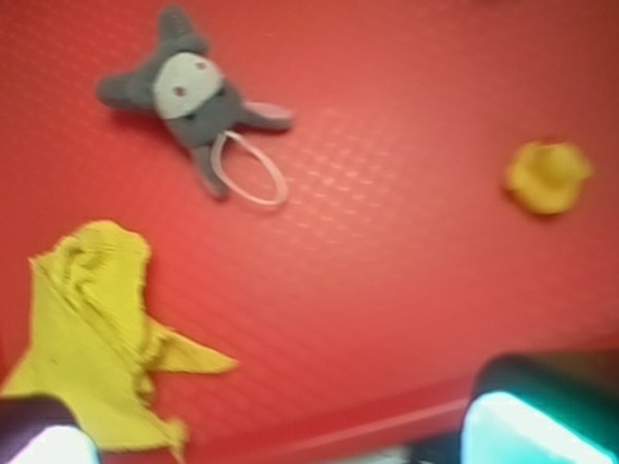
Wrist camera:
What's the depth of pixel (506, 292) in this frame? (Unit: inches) Approx. 9.4 in
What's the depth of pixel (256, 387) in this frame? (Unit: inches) Approx. 9.3 in
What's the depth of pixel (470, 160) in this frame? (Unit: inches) Approx. 10.0 in
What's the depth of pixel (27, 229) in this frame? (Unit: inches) Approx. 10.1 in
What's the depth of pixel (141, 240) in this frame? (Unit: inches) Approx. 9.5 in
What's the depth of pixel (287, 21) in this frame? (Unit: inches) Approx. 10.8 in
